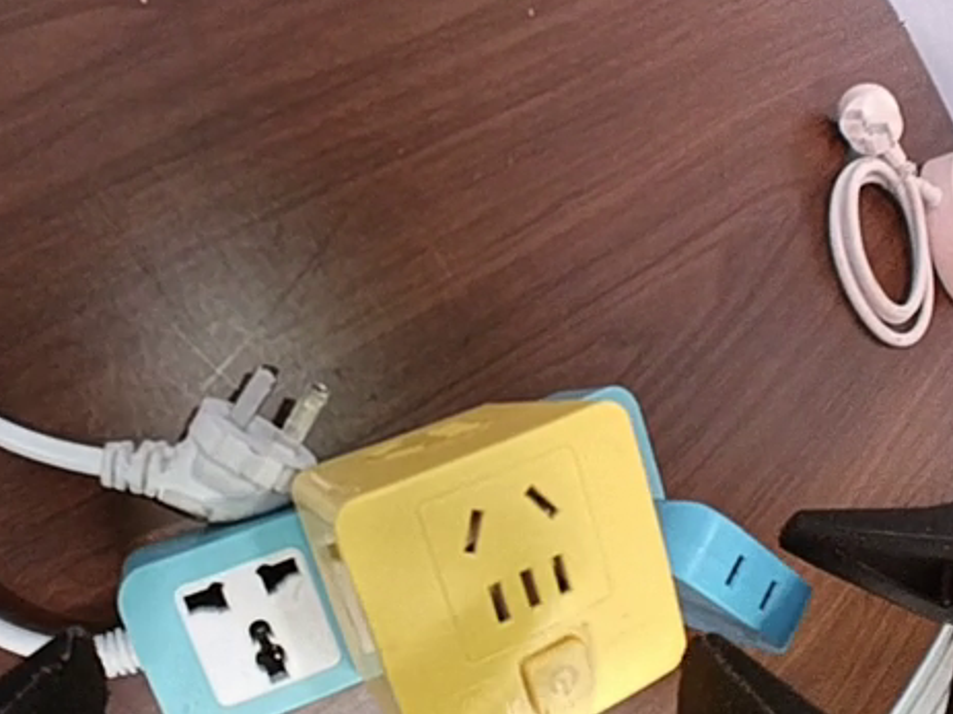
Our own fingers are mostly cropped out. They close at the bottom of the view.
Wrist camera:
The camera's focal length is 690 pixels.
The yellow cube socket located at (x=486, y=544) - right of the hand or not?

yes

